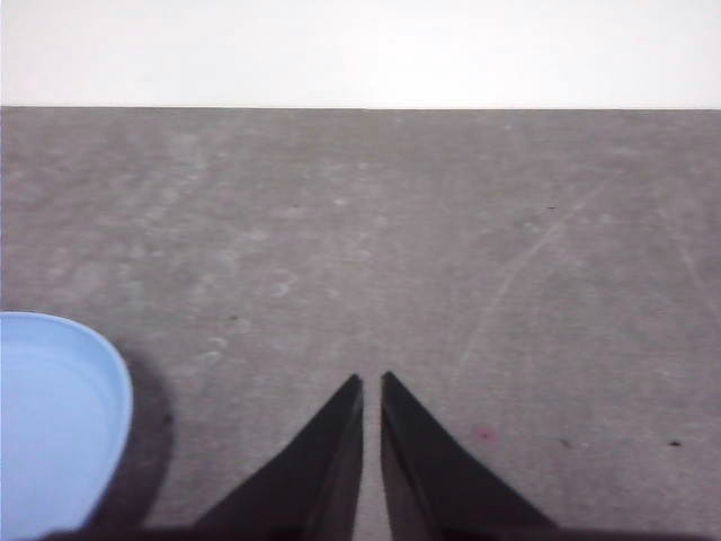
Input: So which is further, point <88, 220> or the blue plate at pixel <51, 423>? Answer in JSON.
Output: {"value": "point <88, 220>"}
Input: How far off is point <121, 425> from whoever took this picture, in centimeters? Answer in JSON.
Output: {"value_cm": 22.3}
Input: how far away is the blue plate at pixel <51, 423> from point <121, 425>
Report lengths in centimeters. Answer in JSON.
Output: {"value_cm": 6.1}
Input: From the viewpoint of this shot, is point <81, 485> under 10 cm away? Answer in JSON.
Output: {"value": false}
